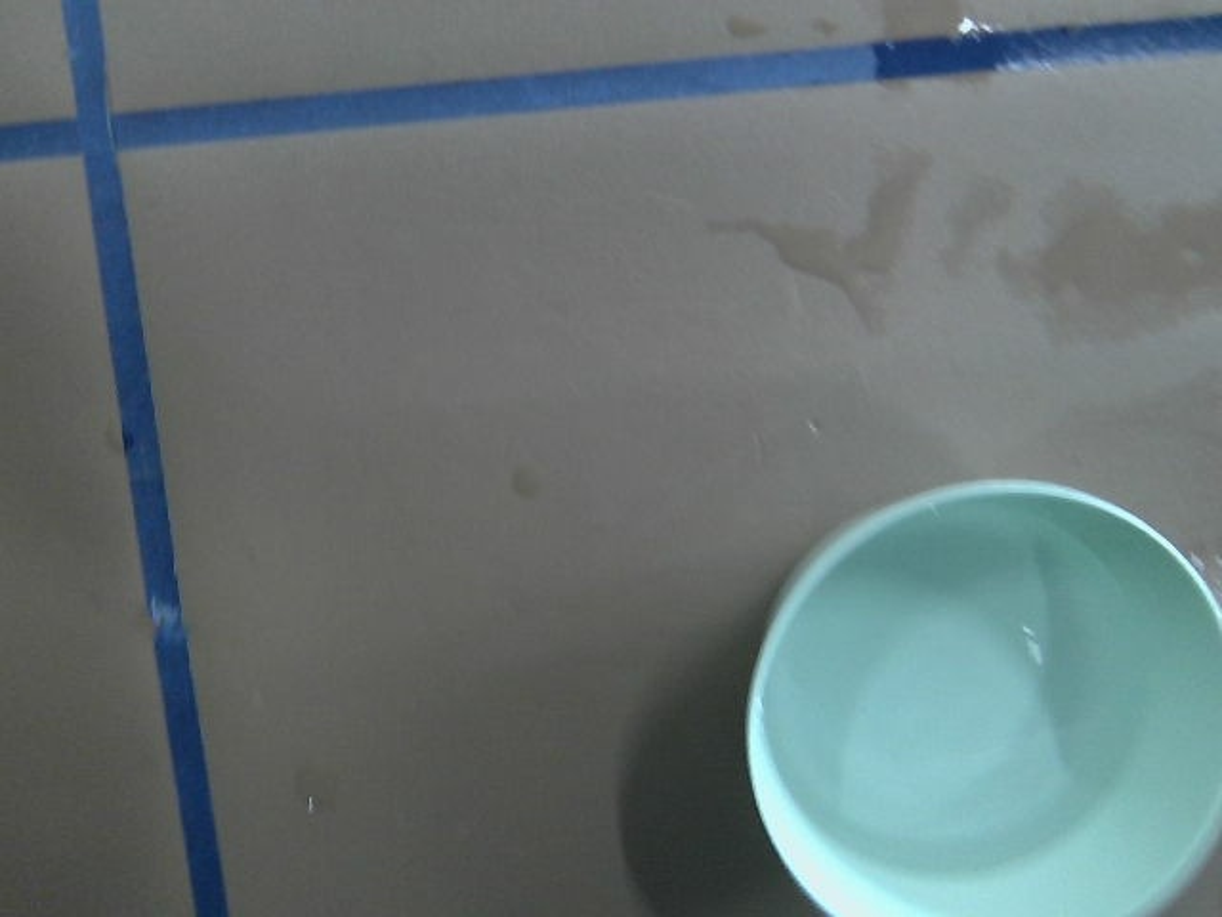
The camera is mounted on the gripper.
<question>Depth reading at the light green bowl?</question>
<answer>9.8 inches</answer>
